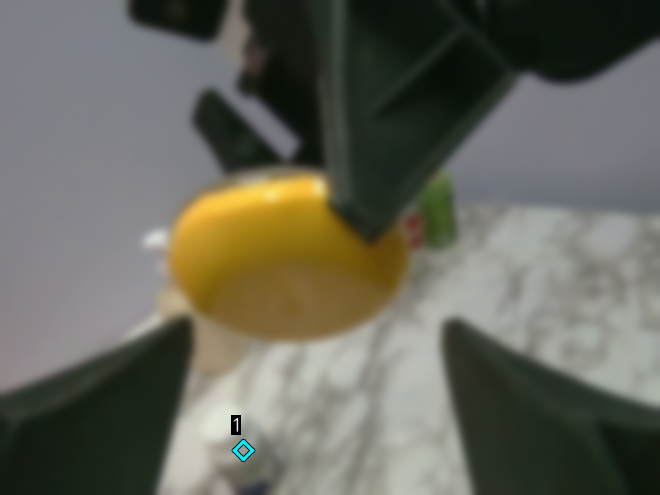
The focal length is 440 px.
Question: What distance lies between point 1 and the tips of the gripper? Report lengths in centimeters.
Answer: 27.1 cm

